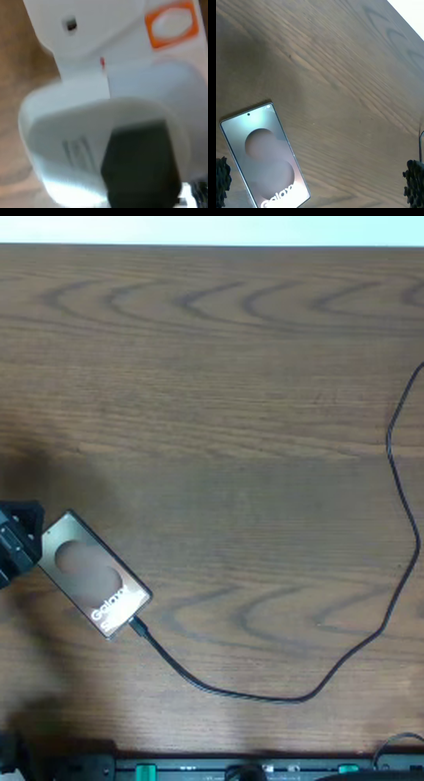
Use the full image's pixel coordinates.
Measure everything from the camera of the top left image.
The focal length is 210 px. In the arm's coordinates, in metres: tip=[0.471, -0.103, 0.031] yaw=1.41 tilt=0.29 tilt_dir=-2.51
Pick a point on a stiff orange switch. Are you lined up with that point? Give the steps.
Stiff orange switch: pixel (172, 25)
Going straight down, the gripper lands at: (73, 167)
Offset right in the image ≈ 0.038 m
Offset up in the image ≈ 0.062 m
Image right, in the arm's axes = (cos(yaw), sin(yaw)) = (cos(1.41), sin(1.41)) = (0.160, 0.987)
Image up, in the arm's axes = (-sin(yaw), cos(yaw)) = (-0.987, 0.160)
Move = offset right × image right + offset up × image up = 0.038 × (0.160, 0.987) + 0.062 × (-0.987, 0.160) = (-0.055, 0.047) m
Goal = tip + move = (0.471, -0.103) + (-0.055, 0.047) = (0.416, -0.056) m
Distance to move = √((-0.055)² + 0.047²) = 0.072 m
Lined up (within 0.02 m)? 0.072 ≥ 0.02, so no
